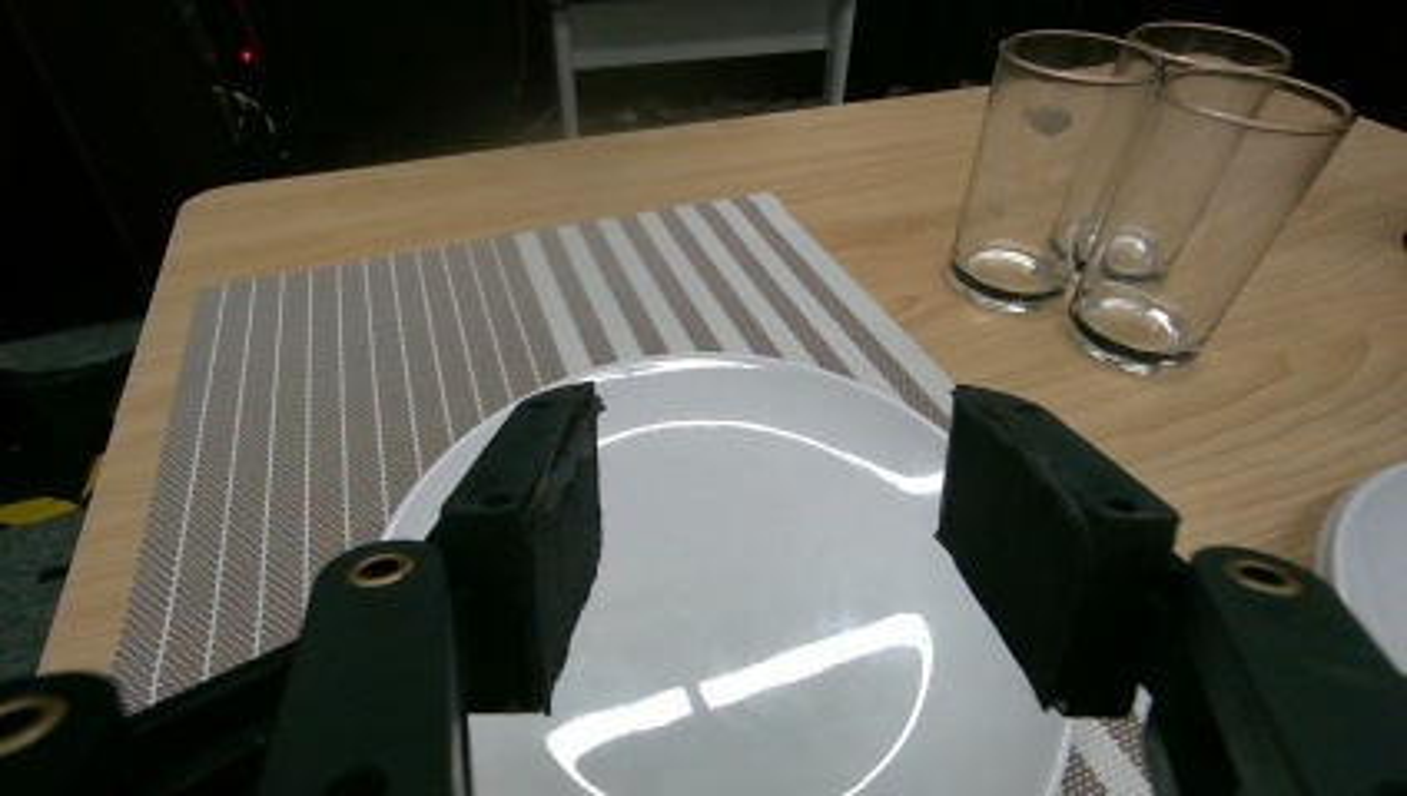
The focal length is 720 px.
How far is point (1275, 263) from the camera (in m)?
0.381
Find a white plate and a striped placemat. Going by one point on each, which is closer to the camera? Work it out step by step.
White plate: pixel (794, 668), depth ≈ 20.6 cm
Striped placemat: pixel (353, 356), depth ≈ 31.0 cm
Comparison: 20.6 < 31.0
Closer to the camera: white plate
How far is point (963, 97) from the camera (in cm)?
55.4
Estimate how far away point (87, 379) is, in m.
1.154
